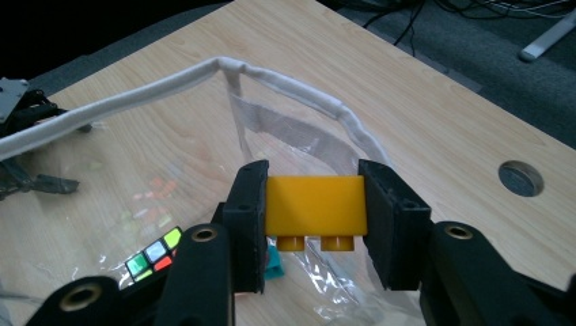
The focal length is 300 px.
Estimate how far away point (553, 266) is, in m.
0.297
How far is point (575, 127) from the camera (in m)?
1.145
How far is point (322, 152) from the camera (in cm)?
20.7
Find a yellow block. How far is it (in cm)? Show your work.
Position in the image: (314, 204)
Opposite edges: (315, 177), (316, 236)
Size in the image = sqrt((316 - 315)^2 + (236 - 177)^2) = 59 px
Physical size: about 1.9 cm
Depth = focal length * physical size / size in the image = 300 * 1.9 / 59 = 9.7 cm
